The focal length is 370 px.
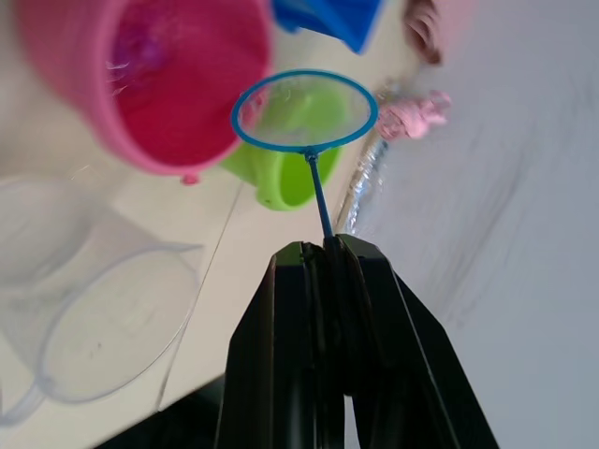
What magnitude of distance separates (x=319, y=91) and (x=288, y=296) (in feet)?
0.55

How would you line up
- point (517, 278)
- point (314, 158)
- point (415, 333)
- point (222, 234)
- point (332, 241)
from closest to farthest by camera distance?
point (415, 333) < point (332, 241) < point (314, 158) < point (222, 234) < point (517, 278)

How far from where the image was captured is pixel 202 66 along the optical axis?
0.714 ft

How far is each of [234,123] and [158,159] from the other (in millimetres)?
43

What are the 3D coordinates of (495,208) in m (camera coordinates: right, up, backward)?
(0.346, 0.022, -0.638)

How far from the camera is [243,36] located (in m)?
0.21

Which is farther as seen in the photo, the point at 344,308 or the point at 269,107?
the point at 269,107

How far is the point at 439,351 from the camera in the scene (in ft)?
0.20

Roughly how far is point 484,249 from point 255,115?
0.58 meters

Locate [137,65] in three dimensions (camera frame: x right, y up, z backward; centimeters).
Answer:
(-9.0, 8.6, -20.4)

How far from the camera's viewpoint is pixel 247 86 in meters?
0.22

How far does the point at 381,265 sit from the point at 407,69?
62.2 centimetres

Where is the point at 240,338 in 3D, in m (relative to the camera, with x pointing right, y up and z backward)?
(-0.010, -0.020, -0.064)

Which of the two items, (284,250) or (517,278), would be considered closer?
(284,250)

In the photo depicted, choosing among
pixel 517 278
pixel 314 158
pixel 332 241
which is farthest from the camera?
pixel 517 278

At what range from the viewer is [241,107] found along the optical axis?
20.1cm

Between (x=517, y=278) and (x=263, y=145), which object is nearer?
(x=263, y=145)

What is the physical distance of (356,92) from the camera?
209 mm

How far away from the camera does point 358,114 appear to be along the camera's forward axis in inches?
7.76

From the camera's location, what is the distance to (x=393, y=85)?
600 millimetres

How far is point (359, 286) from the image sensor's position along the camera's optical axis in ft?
0.22

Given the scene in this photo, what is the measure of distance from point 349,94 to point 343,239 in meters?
0.14

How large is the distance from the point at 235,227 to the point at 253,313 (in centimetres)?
37.0
